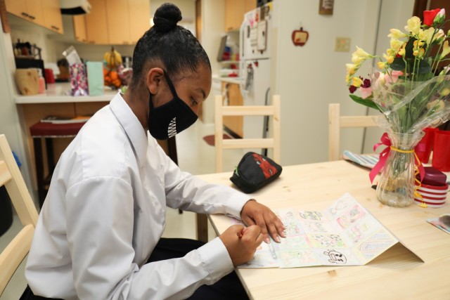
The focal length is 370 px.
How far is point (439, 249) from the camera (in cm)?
82.8
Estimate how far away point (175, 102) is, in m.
0.88
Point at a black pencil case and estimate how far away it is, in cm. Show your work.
Location: (254, 172)
Edge pixels: (231, 180), (278, 164)
Apparent size = √((278 - 231)² + (180 - 164)²) = 50 px
Physical size ≈ 15.1 cm
Depth = focal length · physical size / apparent size = 370 · 15.1 / 50 = 111.7 cm
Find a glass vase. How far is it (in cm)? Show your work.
Location: (399, 171)
Edge pixels: (391, 206), (406, 133)
Apparent size = √((406 - 391)² + (206 - 133)²) = 75 px
Physical size ≈ 20.0 cm
Depth = focal length · physical size / apparent size = 370 · 20.0 / 75 = 98.7 cm
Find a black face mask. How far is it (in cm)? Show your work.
Location: (169, 116)
Edge pixels: (159, 139), (178, 97)
Apparent size = √((178 - 159)² + (139 - 97)²) = 46 px
Physical size ≈ 11.3 cm
Depth = focal length · physical size / apparent size = 370 · 11.3 / 46 = 90.9 cm
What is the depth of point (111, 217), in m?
0.72
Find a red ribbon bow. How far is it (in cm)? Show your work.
Location: (385, 156)
Edge pixels: (373, 150), (424, 168)
Apparent size = √((424 - 373)² + (168 - 150)²) = 54 px
Physical size ≈ 15.3 cm
Depth = focal length · physical size / apparent size = 370 · 15.3 / 54 = 104.8 cm
